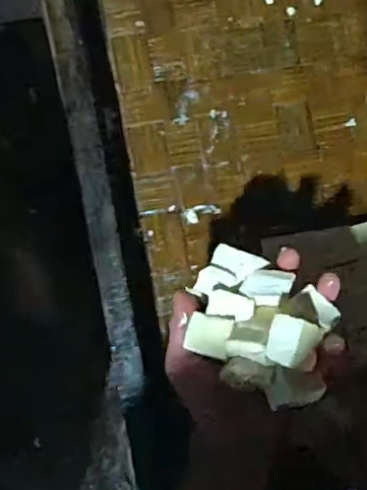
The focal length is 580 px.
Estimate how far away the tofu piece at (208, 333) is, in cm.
42.3
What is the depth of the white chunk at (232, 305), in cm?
43.0
